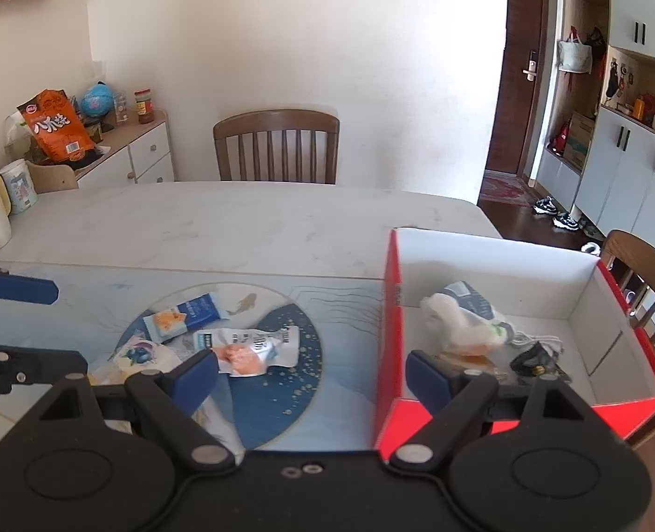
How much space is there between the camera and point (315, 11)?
0.969 metres

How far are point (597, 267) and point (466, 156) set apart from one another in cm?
105.5

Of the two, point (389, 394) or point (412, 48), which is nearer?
point (389, 394)

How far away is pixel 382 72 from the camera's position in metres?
1.103

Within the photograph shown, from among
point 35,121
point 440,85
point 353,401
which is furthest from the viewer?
point 440,85

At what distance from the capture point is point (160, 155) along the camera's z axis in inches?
47.69

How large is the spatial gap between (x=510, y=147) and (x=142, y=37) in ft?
9.886

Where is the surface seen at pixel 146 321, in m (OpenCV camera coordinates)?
(-0.220, 0.067, 0.378)

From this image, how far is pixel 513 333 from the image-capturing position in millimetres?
334

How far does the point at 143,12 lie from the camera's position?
0.928 m

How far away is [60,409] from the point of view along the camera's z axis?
6.4cm

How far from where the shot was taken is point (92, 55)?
3.321ft

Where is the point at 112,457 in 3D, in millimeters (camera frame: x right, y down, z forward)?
(-38, 34, 46)

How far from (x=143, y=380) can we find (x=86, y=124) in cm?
128.5

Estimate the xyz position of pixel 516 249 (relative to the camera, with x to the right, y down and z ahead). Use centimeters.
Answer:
(21.8, -1.9, 35.7)

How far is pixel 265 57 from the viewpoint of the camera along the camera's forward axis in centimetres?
107.9

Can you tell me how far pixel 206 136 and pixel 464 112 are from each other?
3.359 feet

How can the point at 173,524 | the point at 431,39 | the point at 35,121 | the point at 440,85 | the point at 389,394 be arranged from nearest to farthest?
the point at 173,524, the point at 389,394, the point at 35,121, the point at 431,39, the point at 440,85

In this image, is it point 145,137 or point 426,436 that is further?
point 145,137

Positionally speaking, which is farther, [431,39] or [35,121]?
[431,39]

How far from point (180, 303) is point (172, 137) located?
1148 millimetres

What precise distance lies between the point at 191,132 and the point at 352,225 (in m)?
1.019

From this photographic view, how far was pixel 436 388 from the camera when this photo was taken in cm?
10.4
